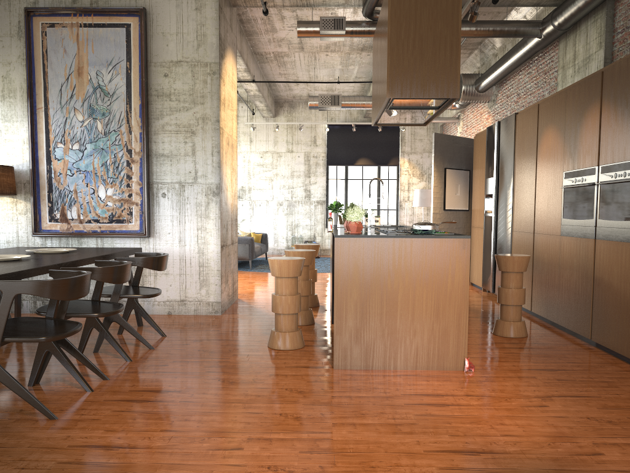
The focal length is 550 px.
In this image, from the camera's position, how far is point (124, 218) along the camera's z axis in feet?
25.0

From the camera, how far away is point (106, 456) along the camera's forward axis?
327 cm

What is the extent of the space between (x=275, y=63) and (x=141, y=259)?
9681 millimetres

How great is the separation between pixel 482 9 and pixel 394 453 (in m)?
9.37

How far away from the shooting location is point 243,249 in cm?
1383

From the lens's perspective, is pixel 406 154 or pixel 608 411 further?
pixel 406 154

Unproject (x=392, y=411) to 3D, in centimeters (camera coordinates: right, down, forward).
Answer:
(57, 116, 403)

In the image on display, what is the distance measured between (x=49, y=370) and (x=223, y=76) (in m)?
4.67

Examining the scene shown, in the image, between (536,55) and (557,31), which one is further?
(536,55)

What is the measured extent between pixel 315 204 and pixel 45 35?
11.9 m

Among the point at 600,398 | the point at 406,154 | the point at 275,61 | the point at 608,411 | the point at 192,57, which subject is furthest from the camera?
the point at 406,154

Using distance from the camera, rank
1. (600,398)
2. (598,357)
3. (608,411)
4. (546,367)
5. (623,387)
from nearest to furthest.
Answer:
(608,411) < (600,398) < (623,387) < (546,367) < (598,357)

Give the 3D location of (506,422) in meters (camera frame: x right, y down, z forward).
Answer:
(1.34, 1.18, 3.84)

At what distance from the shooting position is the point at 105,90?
750 centimetres

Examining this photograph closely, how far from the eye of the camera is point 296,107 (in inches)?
729

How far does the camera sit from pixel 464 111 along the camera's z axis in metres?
15.3

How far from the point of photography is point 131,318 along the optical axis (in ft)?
24.5

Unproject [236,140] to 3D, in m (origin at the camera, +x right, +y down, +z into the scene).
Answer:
(-1.29, -1.88, 8.98)

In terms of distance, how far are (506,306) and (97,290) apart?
15.0 feet

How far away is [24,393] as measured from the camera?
3.79 meters

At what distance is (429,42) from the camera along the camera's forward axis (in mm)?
4930

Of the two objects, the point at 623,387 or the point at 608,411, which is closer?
the point at 608,411

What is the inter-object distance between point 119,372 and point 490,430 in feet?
10.6
